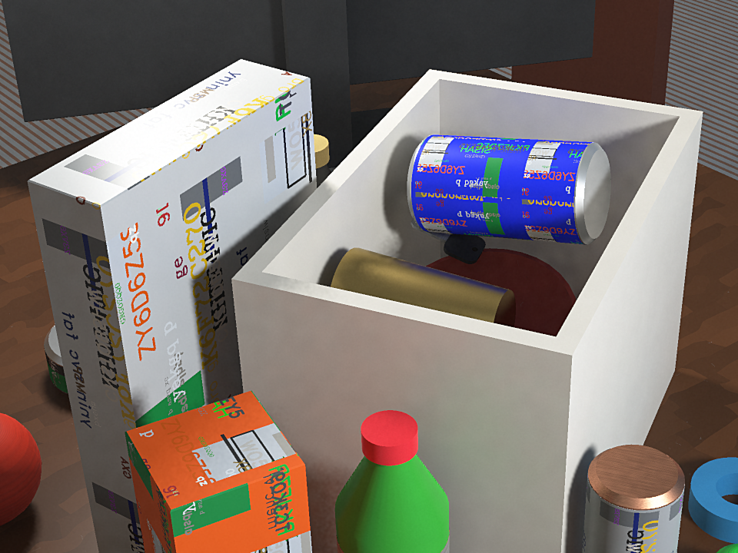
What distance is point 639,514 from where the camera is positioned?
29.36 inches

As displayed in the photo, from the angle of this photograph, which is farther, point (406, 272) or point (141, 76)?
point (141, 76)

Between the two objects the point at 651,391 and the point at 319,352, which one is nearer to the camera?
the point at 319,352

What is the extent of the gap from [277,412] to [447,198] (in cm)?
18.6

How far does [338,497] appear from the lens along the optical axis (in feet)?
2.493

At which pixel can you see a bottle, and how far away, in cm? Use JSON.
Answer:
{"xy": [391, 494], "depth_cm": 72.8}

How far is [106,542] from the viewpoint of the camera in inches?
35.14

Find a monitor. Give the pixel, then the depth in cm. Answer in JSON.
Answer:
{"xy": [284, 34], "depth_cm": 127.5}

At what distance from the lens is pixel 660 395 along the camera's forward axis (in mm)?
1017

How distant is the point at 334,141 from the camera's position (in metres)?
1.314

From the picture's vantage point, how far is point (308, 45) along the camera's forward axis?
1.256 m

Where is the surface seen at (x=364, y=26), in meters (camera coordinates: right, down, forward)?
(-0.005, -0.233, 1.285)

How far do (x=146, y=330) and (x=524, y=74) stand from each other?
1.618 meters

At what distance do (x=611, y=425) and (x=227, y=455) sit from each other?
0.904ft

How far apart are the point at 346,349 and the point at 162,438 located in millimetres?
123

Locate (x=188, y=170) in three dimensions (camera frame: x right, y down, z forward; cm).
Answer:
(-10.2, -6.0, 77.9)

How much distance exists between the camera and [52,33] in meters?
1.231

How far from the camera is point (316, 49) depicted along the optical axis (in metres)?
1.260

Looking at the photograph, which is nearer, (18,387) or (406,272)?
(406,272)
